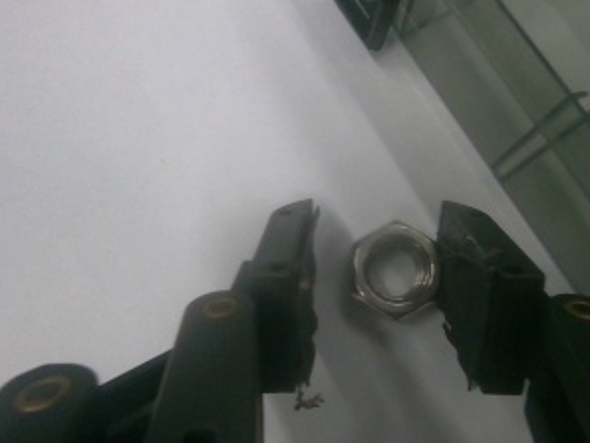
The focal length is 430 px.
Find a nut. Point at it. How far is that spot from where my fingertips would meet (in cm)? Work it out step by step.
Where the fingertips would meet: pixel (367, 241), depth ≈ 11.2 cm
Nut: pixel (396, 261), depth ≈ 10.9 cm
Ahead = object depth - fingertip depth = 10.9 - 11.2 = -0.3 cm
Right of the fingertips ≈ 0.7 cm
Down from the fingertips ≈ 0.5 cm
Straight-line distance = sqrt(ahead^2 + right^2 + down^2) = sqrt((-0.3)^2 + 0.7^2 + 0.5^2) = 0.9 cm
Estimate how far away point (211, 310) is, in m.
0.067
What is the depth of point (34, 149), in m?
0.117
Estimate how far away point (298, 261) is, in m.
0.075
